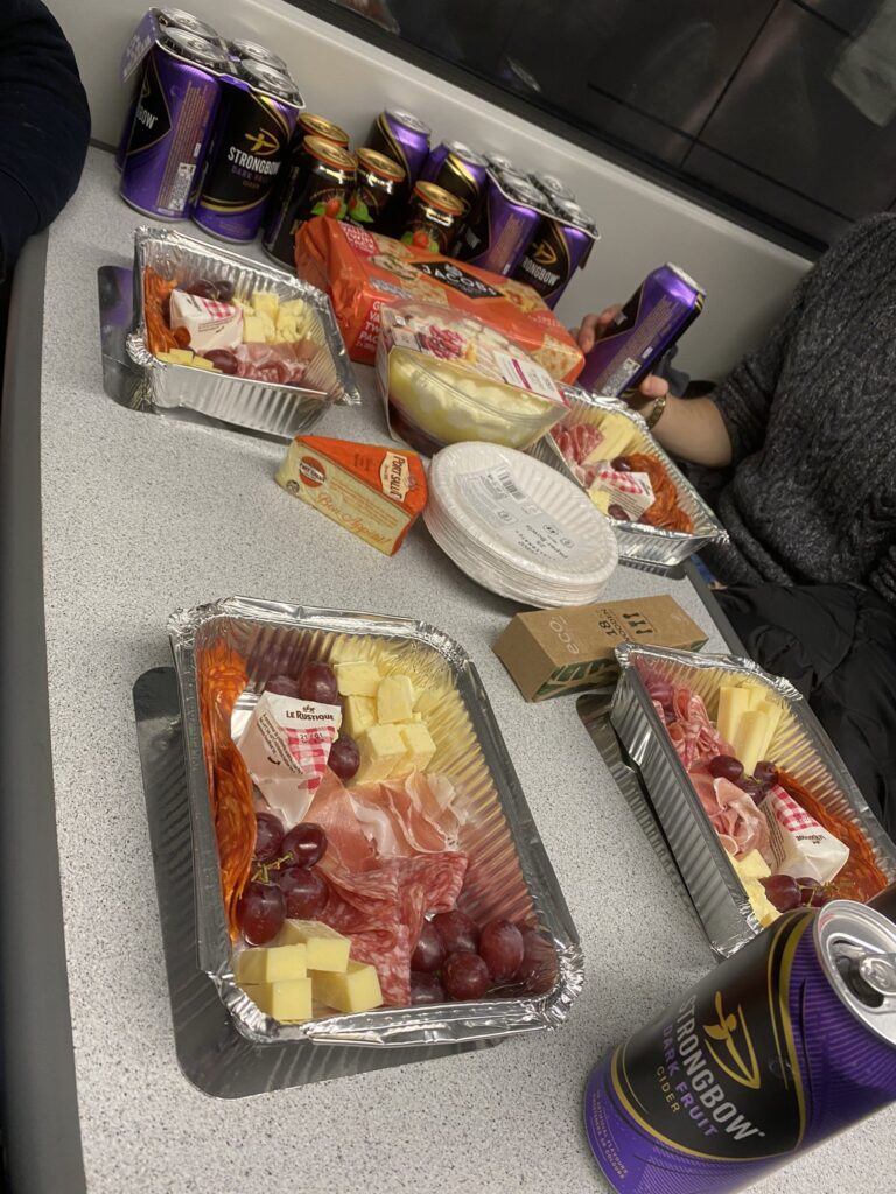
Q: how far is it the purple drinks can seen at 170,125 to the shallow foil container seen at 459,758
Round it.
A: roughly 47 centimetres
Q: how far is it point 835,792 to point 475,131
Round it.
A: roughly 63 centimetres
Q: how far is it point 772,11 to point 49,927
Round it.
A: roughly 106 centimetres
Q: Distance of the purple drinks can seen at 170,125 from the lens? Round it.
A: Depth: 71 centimetres.
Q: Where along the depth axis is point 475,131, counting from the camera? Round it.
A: I'd estimate 94 centimetres.
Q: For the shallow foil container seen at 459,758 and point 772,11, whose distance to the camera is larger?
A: It would be point 772,11.
